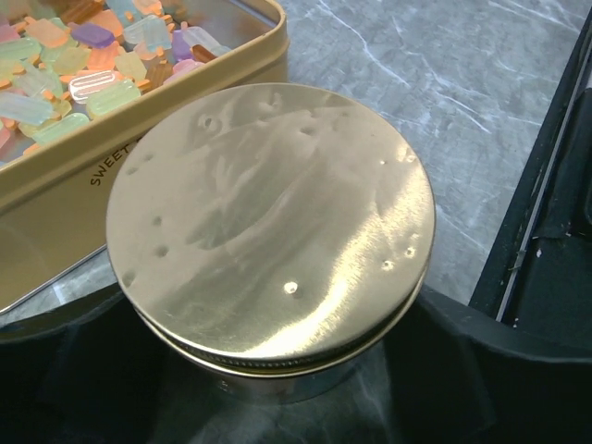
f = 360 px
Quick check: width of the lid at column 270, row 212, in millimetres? Roughly 78 millimetres.
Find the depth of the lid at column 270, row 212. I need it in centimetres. Roughly 8.8 centimetres.
